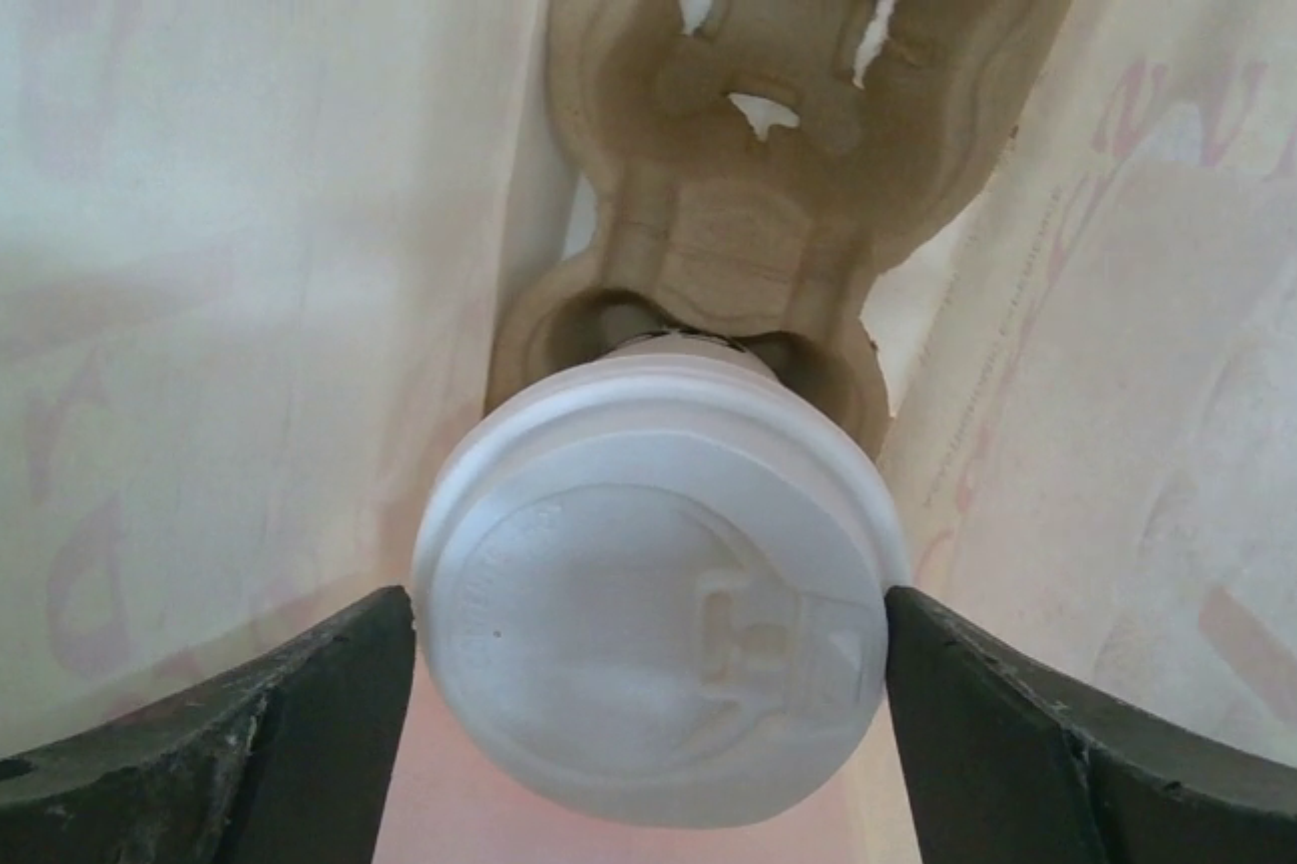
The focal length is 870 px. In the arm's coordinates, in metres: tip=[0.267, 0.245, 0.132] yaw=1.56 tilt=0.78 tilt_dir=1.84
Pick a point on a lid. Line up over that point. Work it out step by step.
Lid: pixel (660, 546)
Going straight down, the gripper lands at: (647, 606)
Offset right in the image ≈ -0.001 m
Offset up in the image ≈ 0.017 m
Image right, in the arm's axes = (cos(yaw), sin(yaw)) = (cos(1.56), sin(1.56)) = (0.011, 1.000)
Image up, in the arm's axes = (-sin(yaw), cos(yaw)) = (-1.000, 0.011)
Move = offset right × image right + offset up × image up = -0.001 × (0.011, 1.000) + 0.017 × (-1.000, 0.011) = (-0.017, -0.001) m
Target = tip + move = (0.267, 0.245) + (-0.017, -0.001) = (0.250, 0.244) m
Length of the move = √((-0.017)² + (-0.001)²) = 0.017 m
Lined up already (within 0.02 m)? 0.017 < 0.02, so yes
